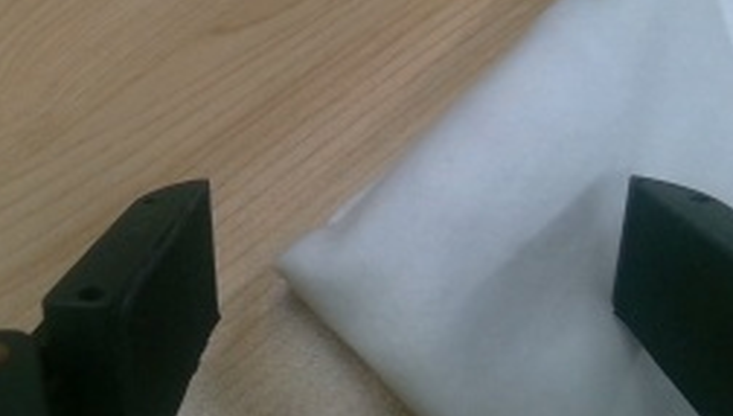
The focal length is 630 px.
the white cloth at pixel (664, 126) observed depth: 12 cm
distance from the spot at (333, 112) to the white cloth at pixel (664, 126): 7 cm
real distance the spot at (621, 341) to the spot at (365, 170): 6 cm
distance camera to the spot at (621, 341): 10 cm
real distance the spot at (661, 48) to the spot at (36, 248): 14 cm
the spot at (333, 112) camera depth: 14 cm
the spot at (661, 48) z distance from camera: 14 cm
